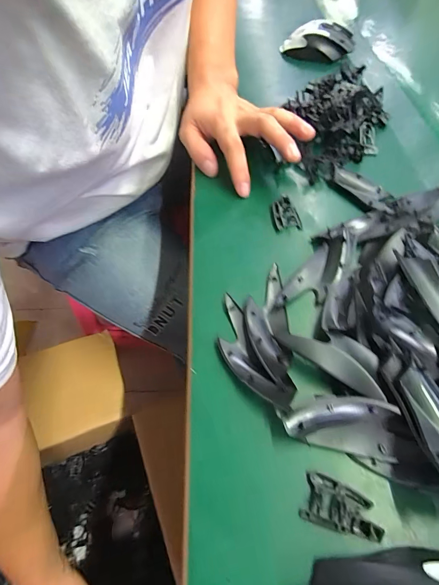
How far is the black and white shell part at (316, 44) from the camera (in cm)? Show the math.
Endpoints: (283, 41), (353, 48)
Real size ≈ 11.4 cm
Apparent size = √((353 - 283)² + (48 - 41)²) = 70 px
Focal length ≈ 310 px
Distance = focal length · real size / apparent size = 310 · 11.4 / 70 = 50.5 cm
